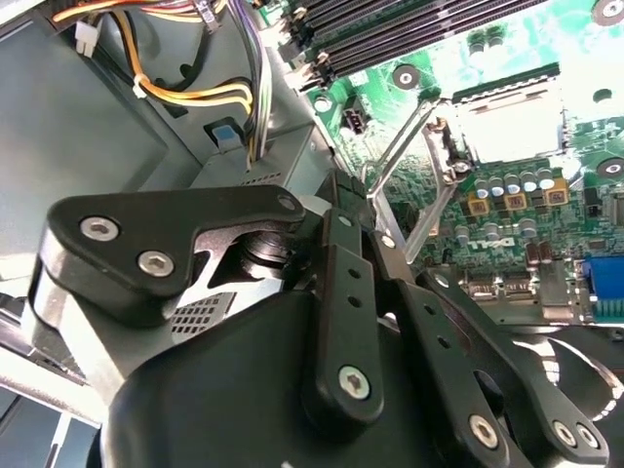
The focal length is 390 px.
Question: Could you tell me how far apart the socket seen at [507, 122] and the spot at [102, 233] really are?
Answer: 16.7 centimetres.

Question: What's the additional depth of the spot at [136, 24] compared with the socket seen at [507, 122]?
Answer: 3.4 centimetres.

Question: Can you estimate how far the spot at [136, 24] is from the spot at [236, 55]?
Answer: 5.6 centimetres.

